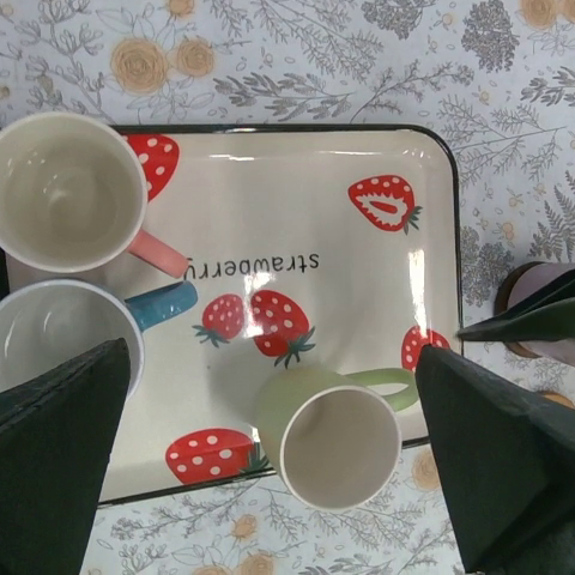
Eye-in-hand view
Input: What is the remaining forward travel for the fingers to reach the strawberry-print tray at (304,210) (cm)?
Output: Approximately 23 cm
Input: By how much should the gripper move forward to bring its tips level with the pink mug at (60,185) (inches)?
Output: Approximately 8 in
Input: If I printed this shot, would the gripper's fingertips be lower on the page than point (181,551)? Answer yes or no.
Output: No
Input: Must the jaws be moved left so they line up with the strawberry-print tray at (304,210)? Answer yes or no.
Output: No
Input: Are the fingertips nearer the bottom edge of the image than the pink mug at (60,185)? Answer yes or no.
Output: Yes
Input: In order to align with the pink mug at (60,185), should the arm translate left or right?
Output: Left
